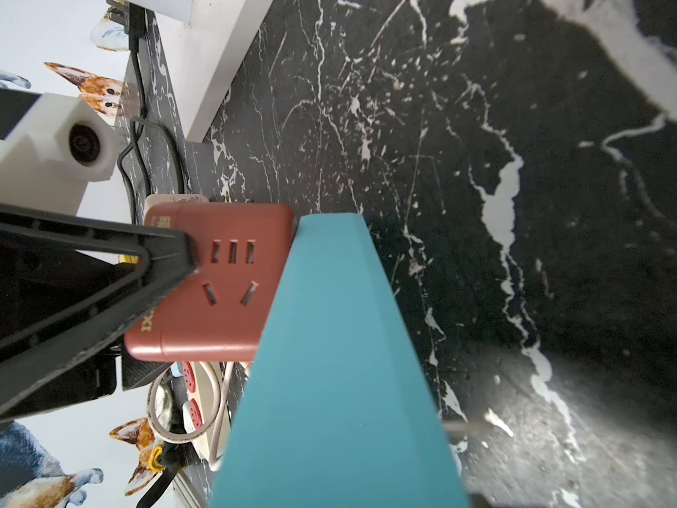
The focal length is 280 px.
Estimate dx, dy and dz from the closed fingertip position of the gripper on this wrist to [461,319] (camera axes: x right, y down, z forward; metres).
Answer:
(0.051, -0.026, 0.024)

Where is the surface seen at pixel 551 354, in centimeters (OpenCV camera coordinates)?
(7.3, 3.2, 9.7)

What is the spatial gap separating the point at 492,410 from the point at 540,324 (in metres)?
0.040

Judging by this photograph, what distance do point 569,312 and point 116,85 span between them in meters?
0.739

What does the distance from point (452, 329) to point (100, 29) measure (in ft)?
2.061

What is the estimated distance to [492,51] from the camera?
0.098 m

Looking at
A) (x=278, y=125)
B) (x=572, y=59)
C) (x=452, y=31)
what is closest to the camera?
(x=572, y=59)

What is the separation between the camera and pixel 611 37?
7.8 centimetres

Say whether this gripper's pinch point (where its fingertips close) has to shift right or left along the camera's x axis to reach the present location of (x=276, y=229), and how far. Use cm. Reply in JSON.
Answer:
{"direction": "left", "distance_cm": 2.1}

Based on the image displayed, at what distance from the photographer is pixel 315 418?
0.043 meters

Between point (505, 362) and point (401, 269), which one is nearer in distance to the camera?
point (505, 362)

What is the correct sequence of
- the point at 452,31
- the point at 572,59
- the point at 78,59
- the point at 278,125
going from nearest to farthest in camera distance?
the point at 572,59
the point at 452,31
the point at 278,125
the point at 78,59

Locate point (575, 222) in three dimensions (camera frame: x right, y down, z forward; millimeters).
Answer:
(73, -9, 89)

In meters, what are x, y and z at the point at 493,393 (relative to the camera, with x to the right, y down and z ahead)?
(0.062, 0.052, 0.113)

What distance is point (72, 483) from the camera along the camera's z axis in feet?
1.839

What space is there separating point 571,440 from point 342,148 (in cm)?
14.8

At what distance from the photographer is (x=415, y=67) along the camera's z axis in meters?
0.119

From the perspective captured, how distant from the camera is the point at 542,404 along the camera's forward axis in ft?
0.333

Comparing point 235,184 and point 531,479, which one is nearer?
point 531,479

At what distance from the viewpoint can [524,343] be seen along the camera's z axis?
0.338ft

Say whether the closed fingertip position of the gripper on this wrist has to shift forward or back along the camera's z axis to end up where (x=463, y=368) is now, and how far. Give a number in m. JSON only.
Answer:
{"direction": "forward", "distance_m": 0.026}

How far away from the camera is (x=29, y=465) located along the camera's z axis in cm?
52.4

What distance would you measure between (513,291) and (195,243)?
11.5 cm

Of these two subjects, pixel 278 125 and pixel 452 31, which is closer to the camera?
pixel 452 31

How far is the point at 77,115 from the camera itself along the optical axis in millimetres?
141

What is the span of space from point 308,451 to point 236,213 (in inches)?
3.16

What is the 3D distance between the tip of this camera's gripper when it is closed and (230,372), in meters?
0.242
